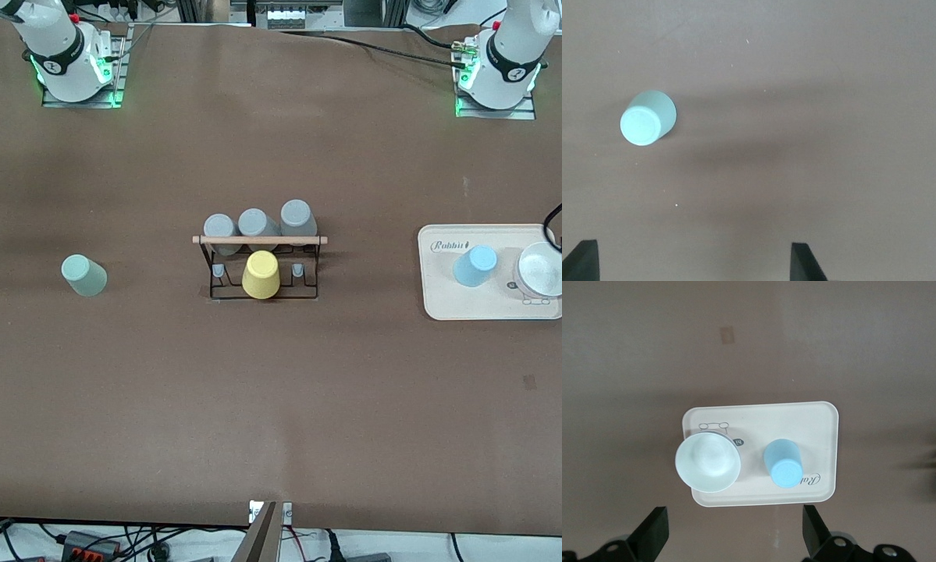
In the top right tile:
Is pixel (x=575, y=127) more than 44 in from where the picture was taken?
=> No.
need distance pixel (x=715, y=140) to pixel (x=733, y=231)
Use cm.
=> 17.4
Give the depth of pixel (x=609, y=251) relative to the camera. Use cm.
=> 58.5
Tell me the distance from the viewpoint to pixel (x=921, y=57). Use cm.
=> 51.8
